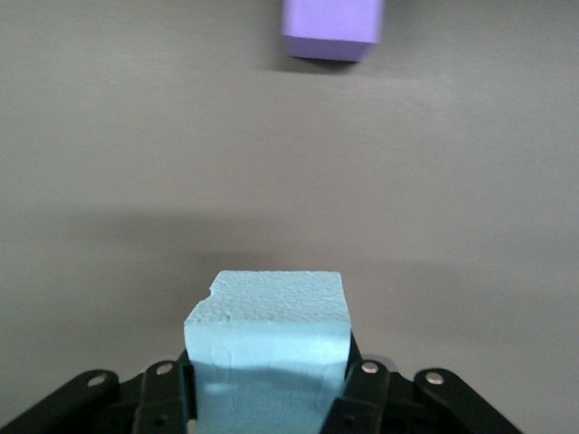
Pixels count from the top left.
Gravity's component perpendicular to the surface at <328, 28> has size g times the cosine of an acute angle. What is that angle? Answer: 2°
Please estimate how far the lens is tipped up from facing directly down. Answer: 12°
